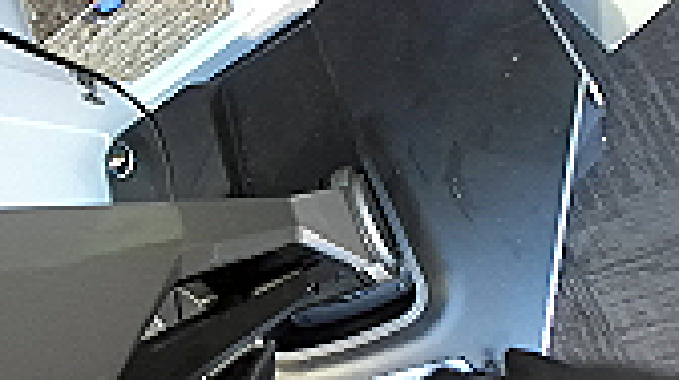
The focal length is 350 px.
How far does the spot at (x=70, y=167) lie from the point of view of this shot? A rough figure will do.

25 in

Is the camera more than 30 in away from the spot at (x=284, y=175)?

No

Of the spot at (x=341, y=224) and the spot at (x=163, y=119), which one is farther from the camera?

The spot at (x=163, y=119)

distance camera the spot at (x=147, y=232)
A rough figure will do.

5 in

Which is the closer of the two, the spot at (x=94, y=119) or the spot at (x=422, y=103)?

The spot at (x=422, y=103)

